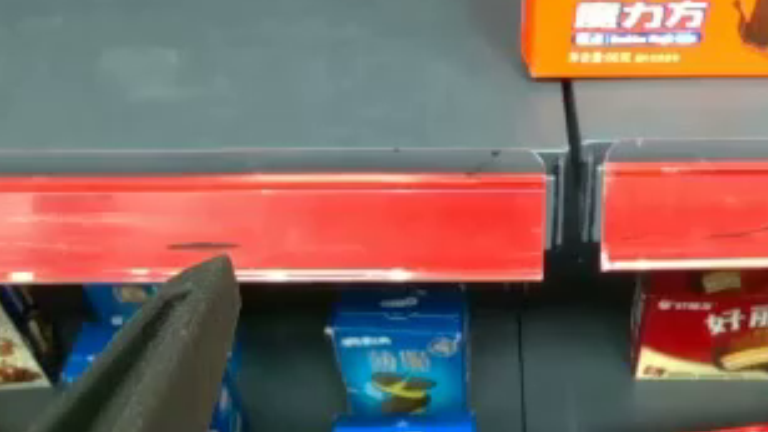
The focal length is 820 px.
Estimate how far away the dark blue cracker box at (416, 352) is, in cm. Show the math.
Real size ≈ 8.6 cm
Endpoints: (337, 352), (467, 352)
Apparent size = 467 - 337 = 130 px
Depth = focal length * real size / apparent size = 820 * 8.6 / 130 = 54.2 cm
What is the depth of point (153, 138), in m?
0.263
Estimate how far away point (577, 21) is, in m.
0.260
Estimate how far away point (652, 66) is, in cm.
27.3
